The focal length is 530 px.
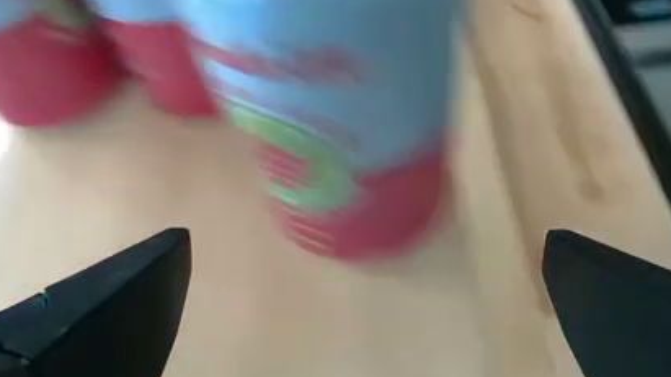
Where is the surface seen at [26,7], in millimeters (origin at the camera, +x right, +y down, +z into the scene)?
(-111, -65, 183)

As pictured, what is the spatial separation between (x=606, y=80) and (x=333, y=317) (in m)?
0.326

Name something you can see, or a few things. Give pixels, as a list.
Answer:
- can [338,77]

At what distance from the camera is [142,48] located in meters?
0.182

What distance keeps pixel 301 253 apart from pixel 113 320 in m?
0.111

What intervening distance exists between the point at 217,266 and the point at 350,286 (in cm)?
4.7

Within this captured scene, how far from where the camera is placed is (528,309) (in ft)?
1.020

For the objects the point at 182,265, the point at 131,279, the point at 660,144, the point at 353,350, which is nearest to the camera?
the point at 131,279

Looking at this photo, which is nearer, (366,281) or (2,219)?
(366,281)

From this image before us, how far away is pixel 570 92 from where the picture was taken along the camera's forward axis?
39.3cm

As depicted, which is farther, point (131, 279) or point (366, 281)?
point (366, 281)

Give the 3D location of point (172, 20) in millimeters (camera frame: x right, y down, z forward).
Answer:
(-55, -57, 174)

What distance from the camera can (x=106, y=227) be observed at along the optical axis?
0.200 meters

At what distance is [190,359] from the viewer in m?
0.169

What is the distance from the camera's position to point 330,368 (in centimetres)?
16.3

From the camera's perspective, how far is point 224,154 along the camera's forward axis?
213 mm

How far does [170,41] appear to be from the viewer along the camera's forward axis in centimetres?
18.0
